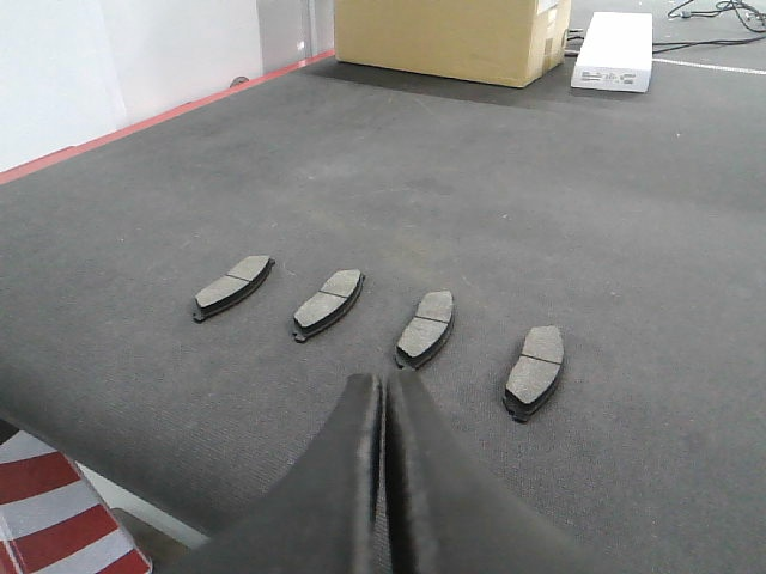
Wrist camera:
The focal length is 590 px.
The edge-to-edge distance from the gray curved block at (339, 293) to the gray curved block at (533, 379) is 6 in.
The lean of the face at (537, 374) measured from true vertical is 88 degrees.
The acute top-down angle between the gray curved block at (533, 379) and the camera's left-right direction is 64 degrees.
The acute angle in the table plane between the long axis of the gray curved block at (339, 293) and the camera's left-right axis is 63 degrees.
